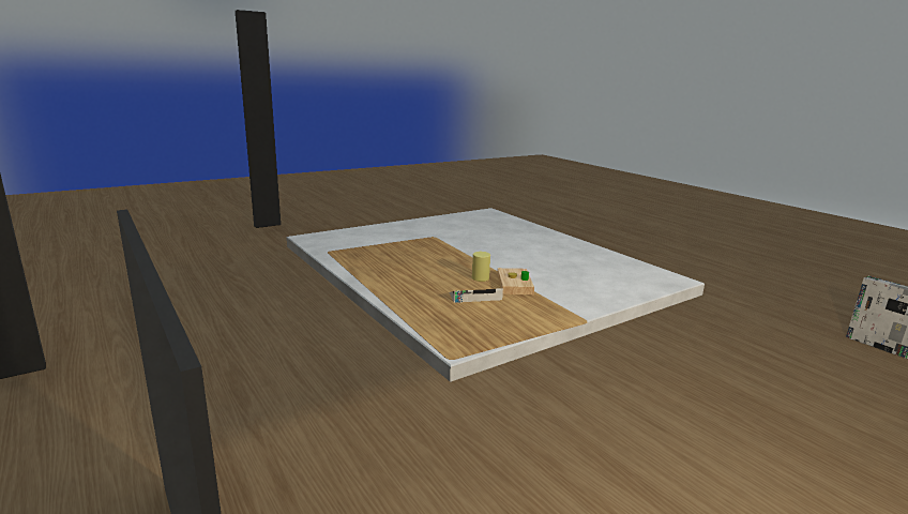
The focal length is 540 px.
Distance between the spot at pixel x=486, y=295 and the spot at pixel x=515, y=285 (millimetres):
71
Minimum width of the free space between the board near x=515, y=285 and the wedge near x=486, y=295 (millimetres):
8
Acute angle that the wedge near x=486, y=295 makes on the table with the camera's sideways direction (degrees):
12
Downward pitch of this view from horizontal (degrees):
19
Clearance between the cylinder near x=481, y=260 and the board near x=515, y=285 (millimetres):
19
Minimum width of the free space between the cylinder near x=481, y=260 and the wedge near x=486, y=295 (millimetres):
45
